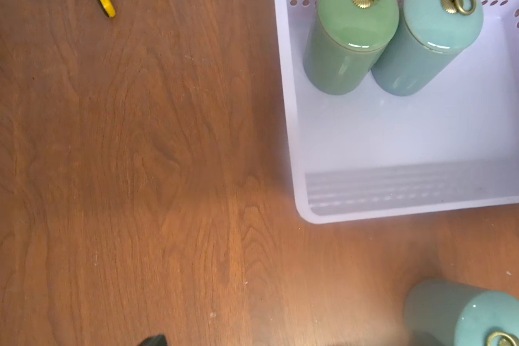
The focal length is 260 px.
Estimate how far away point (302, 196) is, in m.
0.218
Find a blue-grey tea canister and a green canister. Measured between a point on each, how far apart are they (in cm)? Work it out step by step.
Blue-grey tea canister: pixel (441, 20), depth: about 24.2 cm
Green canister: pixel (353, 28), depth: about 23.6 cm
Gap across the image: about 8.4 cm
Depth gap = 24.2 - 23.6 = 0.6 cm
Straight-line distance = sqrt(gap across the image^2 + depth gap^2) = sqrt(8.4^2 + 0.6^2) = 8.4 cm
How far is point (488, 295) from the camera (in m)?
0.219
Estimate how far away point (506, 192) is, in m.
0.327
